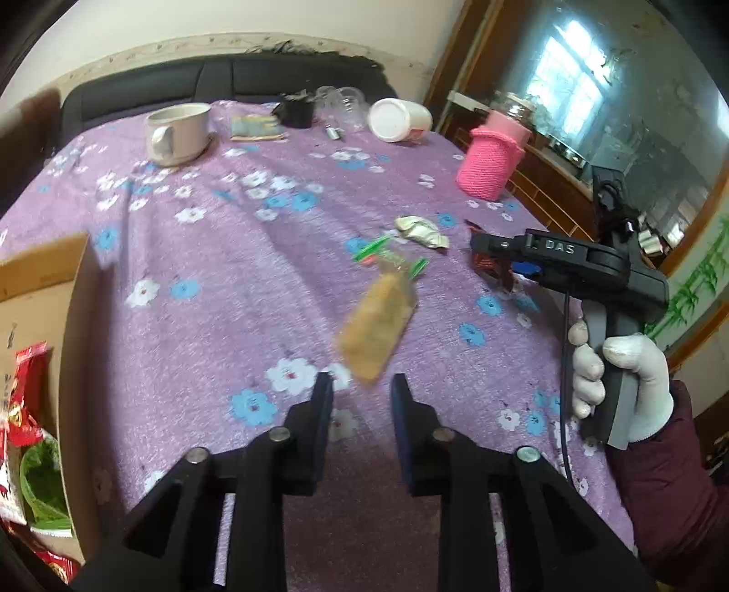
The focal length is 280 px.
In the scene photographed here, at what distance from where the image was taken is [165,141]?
20.3 cm

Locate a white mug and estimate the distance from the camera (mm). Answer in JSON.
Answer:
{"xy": [178, 132], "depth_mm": 211}

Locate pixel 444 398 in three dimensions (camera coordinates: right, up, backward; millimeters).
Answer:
(52, -57, -166)

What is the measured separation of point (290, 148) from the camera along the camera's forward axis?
32.9 cm

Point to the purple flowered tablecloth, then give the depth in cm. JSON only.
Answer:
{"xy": [219, 283], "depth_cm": 17.0}

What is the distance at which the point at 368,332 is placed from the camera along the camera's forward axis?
0.554 ft

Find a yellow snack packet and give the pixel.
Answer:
(377, 326)

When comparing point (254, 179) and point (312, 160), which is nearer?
point (254, 179)

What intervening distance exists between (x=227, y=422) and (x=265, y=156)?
0.31 m

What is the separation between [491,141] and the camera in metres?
0.32

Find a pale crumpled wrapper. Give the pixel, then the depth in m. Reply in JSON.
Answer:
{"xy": [422, 230], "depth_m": 0.250}

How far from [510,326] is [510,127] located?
0.28 m

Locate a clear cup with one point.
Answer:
(342,107)

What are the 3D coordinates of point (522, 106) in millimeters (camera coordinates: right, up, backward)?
(225, 282, -269)

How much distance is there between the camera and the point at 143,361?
12.2 cm

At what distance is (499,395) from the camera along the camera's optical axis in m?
0.18

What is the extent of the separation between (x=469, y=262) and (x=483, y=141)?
8.57 inches

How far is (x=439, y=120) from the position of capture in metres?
1.24

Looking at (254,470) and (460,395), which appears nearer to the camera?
(254,470)

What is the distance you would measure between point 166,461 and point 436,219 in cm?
32.2

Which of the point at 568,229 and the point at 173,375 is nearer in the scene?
the point at 173,375

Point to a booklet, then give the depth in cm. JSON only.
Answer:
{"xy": [255, 128], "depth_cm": 34.4}

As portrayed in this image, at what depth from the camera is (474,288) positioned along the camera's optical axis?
0.24 meters
